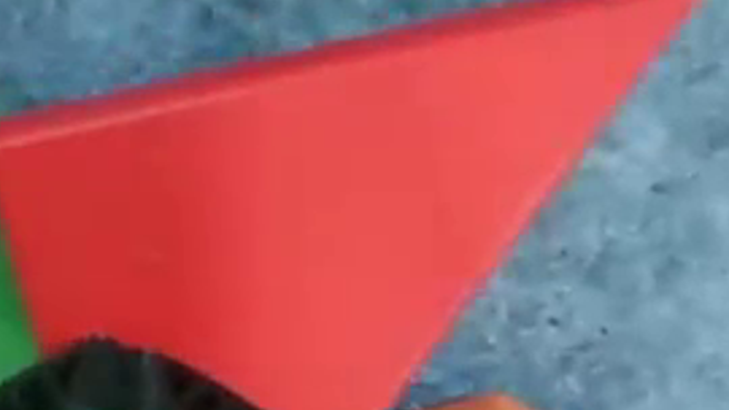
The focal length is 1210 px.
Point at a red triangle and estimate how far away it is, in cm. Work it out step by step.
Pixel: (276, 222)
Opposite edges: (334, 45), (410, 379)
Size in the image = √((410 − 334)² + (379 − 45)²) = 343 px
Real size ≈ 3.4 cm
Distance from the camera = focal length × real size / size in the image = 1210 × 3.4 / 343 = 12.0 cm
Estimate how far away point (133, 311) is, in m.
0.12
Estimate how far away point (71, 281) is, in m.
0.12
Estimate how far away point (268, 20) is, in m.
0.12
